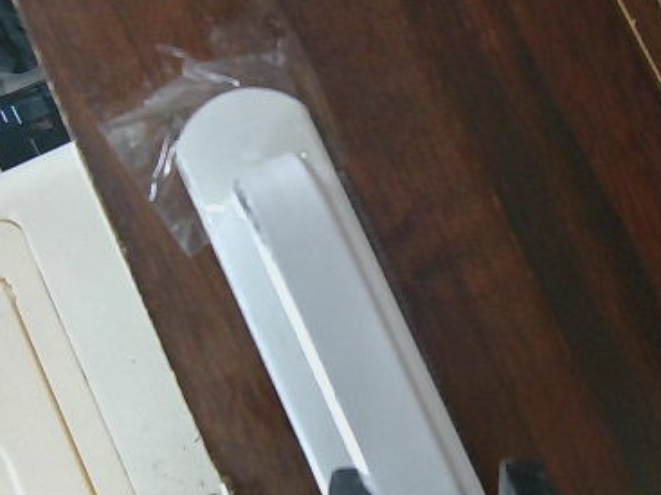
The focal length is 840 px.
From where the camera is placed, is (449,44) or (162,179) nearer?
(162,179)

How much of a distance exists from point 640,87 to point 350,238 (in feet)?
0.594

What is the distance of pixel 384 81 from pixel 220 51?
3.7 centimetres

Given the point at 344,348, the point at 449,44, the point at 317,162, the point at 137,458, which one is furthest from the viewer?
the point at 449,44

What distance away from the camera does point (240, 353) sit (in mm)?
184

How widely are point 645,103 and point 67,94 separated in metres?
0.196

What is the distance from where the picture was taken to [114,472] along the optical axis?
0.271 m

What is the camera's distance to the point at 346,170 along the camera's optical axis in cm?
18.9

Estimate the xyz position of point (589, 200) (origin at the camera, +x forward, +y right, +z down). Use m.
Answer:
(0.284, 0.088, -0.016)

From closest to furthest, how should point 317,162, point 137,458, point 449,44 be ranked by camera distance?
point 317,162 < point 137,458 < point 449,44

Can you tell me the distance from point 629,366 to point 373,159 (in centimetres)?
13.7

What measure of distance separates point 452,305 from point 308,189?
51 millimetres

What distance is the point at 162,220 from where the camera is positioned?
188mm

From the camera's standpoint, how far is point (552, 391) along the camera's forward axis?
188 millimetres

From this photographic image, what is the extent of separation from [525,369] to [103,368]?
148 millimetres

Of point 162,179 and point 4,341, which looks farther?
point 4,341

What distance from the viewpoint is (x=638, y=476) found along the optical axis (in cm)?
26.7

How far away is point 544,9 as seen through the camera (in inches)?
11.65

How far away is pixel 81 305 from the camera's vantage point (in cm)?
28.0

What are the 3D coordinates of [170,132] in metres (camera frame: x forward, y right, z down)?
(0.189, -0.035, -0.025)

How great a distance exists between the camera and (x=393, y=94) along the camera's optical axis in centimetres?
19.2

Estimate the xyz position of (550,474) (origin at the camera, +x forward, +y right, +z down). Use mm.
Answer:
(185, 49, 51)

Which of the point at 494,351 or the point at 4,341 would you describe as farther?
the point at 4,341
